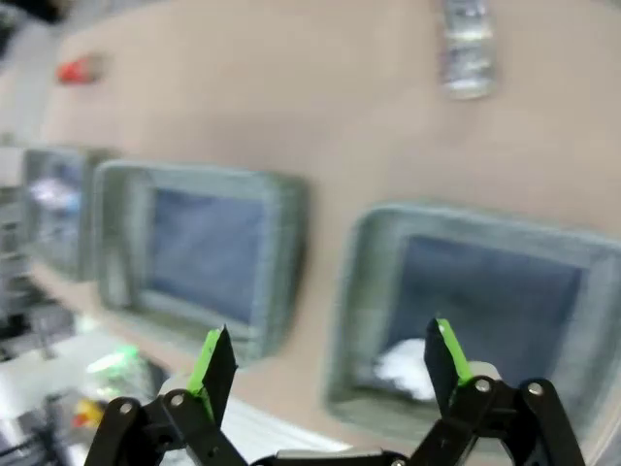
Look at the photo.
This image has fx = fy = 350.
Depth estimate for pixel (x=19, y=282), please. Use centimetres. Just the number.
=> 144.2
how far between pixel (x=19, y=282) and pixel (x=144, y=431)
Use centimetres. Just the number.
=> 202.7
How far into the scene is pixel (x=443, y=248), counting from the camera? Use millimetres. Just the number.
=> 342
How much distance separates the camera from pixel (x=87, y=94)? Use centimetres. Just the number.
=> 57.5
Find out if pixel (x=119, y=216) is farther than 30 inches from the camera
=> nope
